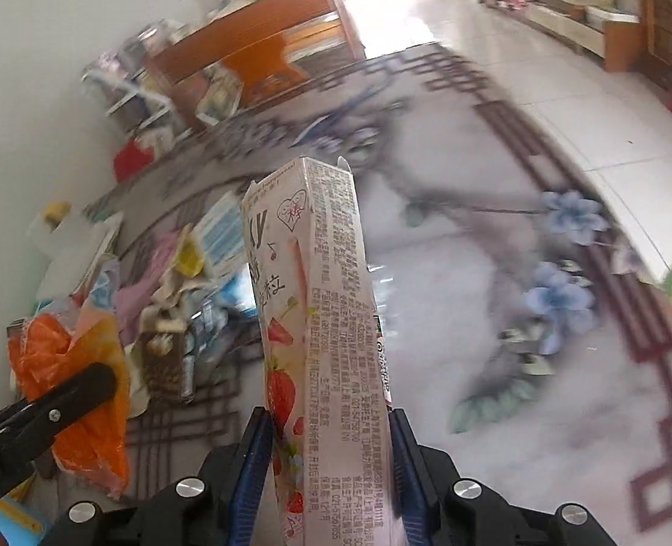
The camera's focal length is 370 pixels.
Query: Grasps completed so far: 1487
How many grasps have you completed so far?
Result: I have completed 1487 grasps so far.
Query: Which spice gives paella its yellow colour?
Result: Saffron
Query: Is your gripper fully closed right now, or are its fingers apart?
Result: My gripper's fingers are apart, held open around a carton.
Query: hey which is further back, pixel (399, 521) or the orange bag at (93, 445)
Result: the orange bag at (93, 445)
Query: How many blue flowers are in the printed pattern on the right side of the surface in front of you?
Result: There are two blue flowers on the right side of the pattern.
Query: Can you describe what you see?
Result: A tall pink carton with strawberries on it stands between my black gripper fingers, above a grey surface with a floral pattern, with an orange plastic bag and assorted packages on the left and a pale tiled floor beyond.
